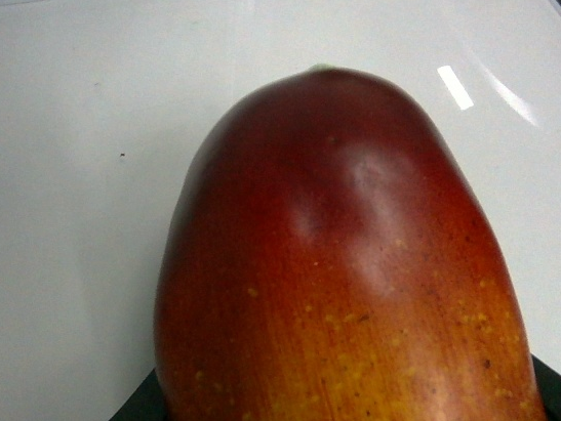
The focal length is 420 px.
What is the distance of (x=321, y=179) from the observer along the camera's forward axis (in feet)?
0.214

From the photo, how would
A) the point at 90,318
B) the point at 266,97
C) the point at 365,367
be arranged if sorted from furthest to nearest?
1. the point at 90,318
2. the point at 266,97
3. the point at 365,367

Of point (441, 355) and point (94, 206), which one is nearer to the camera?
point (441, 355)

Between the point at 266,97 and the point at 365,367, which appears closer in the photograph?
the point at 365,367

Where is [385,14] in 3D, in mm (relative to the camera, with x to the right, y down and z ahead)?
(41, -77, 163)

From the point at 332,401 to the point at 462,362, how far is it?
0.019 metres

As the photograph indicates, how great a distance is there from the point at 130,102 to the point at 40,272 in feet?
0.198

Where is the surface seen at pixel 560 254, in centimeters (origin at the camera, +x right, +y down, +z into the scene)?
(9.1, 1.4, 12.9)

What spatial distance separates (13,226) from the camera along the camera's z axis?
121mm

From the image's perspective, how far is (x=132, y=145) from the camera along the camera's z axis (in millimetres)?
133

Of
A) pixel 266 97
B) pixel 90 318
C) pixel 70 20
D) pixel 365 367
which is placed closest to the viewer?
pixel 365 367

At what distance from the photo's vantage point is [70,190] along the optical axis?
0.126 meters

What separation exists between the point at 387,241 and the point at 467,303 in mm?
16

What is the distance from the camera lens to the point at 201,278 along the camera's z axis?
0.064 m

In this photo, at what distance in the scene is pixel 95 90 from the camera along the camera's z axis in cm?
14.0

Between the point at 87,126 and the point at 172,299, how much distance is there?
0.091 meters

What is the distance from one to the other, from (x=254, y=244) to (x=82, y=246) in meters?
0.078

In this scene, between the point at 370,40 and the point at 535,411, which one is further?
the point at 370,40

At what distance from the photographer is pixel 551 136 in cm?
14.7

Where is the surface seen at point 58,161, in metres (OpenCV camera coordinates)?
(-0.068, -0.015, 0.130)

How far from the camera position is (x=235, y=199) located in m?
0.066

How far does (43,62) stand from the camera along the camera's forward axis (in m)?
0.142

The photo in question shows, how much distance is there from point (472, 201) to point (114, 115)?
0.114 metres
